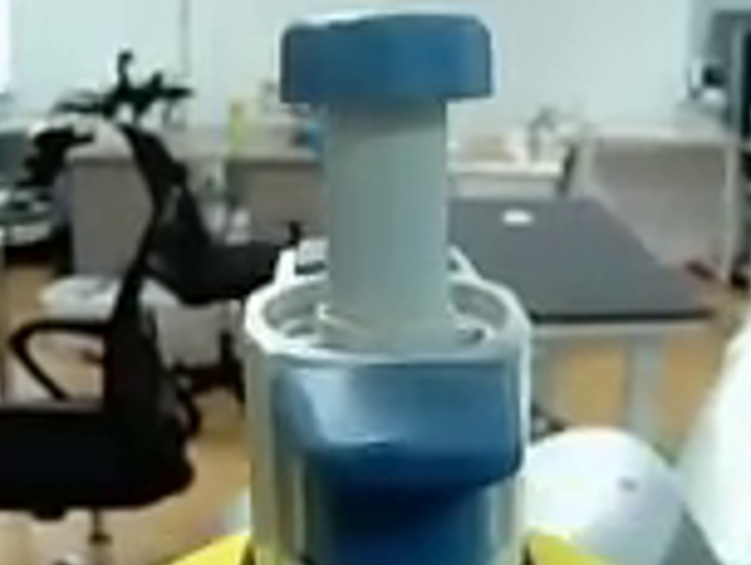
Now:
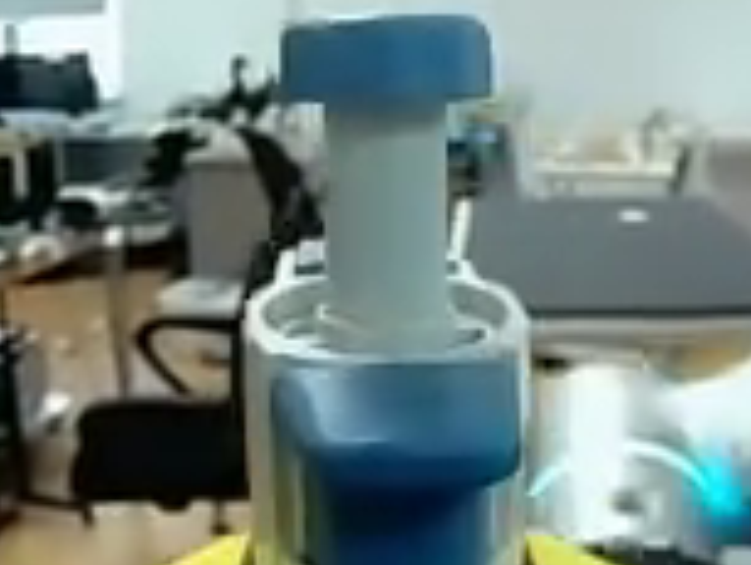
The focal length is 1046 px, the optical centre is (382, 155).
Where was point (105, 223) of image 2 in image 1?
out of view
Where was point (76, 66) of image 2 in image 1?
out of view
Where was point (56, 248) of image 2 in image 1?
out of view
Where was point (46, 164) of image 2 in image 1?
out of view
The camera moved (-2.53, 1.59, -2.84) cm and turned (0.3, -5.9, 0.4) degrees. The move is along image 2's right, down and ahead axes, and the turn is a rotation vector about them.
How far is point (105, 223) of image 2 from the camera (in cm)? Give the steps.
Match in image 1: out of view, so can't triangulate
Depth ~ 261.3 cm
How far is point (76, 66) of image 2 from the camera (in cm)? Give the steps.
Match in image 1: out of view, so can't triangulate
Depth ~ 557.2 cm
